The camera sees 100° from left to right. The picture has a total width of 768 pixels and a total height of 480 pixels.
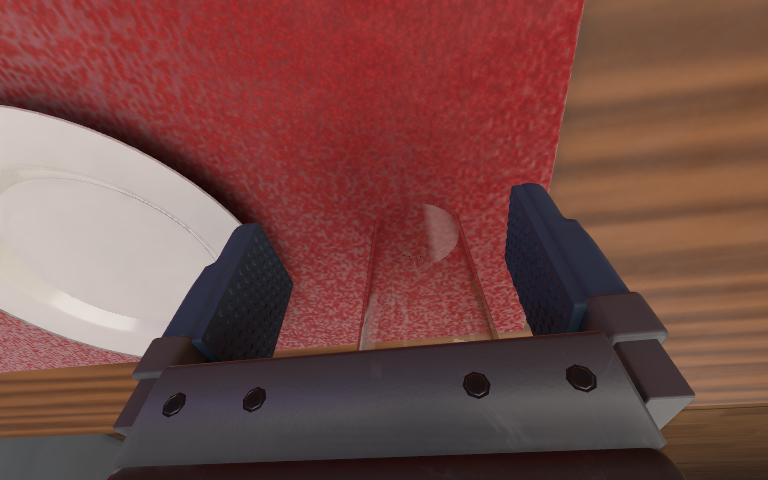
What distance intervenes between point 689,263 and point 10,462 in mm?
3852

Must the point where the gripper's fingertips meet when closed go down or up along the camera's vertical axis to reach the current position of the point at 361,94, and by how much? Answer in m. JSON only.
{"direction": "up", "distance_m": 0.078}

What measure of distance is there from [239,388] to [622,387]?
71 mm

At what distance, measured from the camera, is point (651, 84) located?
0.567ft

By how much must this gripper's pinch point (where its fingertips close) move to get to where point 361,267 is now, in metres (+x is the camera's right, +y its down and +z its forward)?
(-0.020, 0.022, 0.130)

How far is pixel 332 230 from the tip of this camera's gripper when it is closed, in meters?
0.111

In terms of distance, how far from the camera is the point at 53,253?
0.250 metres

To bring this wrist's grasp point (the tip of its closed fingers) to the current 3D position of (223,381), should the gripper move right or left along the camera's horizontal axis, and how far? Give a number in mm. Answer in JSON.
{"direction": "left", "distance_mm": 35}

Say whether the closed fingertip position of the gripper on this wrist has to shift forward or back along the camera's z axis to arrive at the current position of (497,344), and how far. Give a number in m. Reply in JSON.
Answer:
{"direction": "back", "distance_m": 0.068}

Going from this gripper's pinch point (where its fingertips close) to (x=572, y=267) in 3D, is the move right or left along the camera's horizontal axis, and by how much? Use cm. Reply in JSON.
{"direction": "right", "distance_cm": 4.6}

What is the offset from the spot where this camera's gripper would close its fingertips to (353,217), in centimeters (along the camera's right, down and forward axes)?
(-2.3, -1.6, 9.6)

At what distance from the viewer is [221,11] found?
148 mm

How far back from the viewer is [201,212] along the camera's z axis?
206 mm

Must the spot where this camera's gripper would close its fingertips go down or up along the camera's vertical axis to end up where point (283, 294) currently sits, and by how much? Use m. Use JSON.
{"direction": "down", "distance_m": 0.023}

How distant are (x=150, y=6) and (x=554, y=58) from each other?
0.192 metres

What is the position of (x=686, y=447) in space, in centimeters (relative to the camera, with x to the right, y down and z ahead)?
(268.7, 184.3, 285.2)

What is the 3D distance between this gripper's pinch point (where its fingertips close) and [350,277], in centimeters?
14.5

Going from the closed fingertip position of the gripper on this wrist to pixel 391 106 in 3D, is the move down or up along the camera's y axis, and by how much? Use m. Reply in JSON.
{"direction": "up", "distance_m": 0.073}

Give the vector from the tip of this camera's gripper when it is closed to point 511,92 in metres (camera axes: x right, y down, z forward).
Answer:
(0.066, -0.078, 0.038)

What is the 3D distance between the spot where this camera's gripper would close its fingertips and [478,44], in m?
0.107
